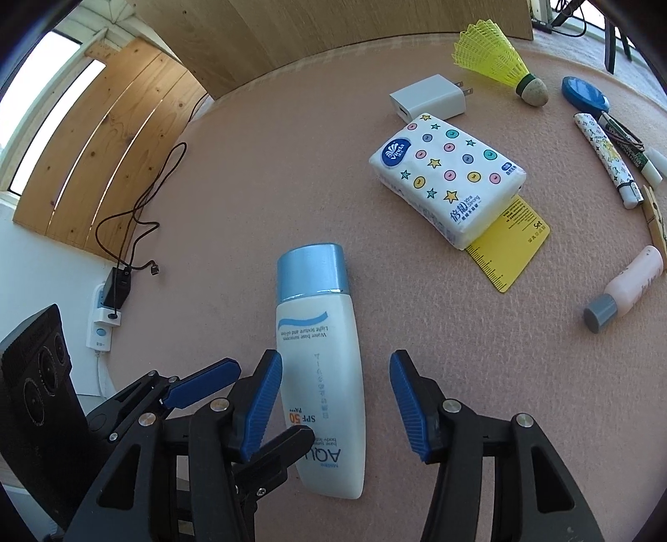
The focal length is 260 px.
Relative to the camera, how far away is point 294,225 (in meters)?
0.183

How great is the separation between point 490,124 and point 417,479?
234mm

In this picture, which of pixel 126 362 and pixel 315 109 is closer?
pixel 315 109

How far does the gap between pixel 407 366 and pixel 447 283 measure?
54 mm

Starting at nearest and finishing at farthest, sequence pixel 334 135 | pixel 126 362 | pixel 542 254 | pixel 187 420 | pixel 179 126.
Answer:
1. pixel 187 420
2. pixel 542 254
3. pixel 334 135
4. pixel 126 362
5. pixel 179 126

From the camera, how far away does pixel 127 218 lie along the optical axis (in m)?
0.352

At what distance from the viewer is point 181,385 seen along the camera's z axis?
0.137 m

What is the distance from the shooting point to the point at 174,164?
1.153 feet

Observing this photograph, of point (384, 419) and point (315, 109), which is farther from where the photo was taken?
point (315, 109)

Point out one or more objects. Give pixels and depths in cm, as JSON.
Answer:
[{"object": "sunscreen bottle", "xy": [319, 375], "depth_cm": 11.8}, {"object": "pink felt-covered table", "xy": [234, 217], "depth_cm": 22.1}]

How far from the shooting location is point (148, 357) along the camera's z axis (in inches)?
9.81

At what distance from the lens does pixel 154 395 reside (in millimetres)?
124

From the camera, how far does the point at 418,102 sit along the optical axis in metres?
0.135

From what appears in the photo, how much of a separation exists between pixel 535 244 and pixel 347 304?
110 millimetres

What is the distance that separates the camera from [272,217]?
0.644 feet

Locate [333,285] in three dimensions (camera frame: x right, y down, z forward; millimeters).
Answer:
(-1, -2, 130)

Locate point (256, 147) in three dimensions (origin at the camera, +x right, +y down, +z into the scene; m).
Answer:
(-0.085, -0.152, 0.238)

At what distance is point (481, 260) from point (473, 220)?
0.029 metres
